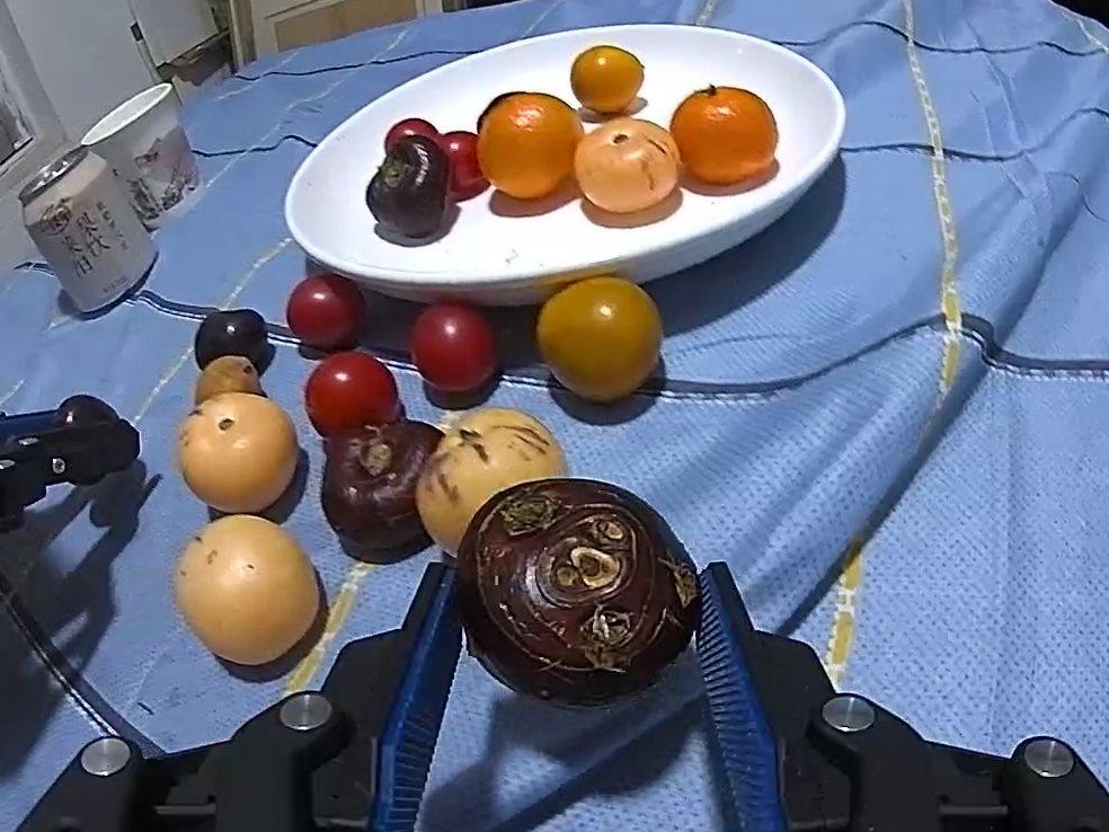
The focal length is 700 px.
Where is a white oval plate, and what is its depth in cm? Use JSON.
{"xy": [491, 240], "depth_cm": 27.8}
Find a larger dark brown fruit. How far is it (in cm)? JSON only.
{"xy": [578, 607], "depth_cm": 10.6}
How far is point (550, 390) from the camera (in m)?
0.23
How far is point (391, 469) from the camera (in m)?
0.19
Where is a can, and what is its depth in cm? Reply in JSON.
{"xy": [83, 226], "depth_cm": 30.9}
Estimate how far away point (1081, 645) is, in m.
0.13
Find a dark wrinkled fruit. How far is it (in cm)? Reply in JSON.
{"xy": [372, 465], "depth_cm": 19.1}
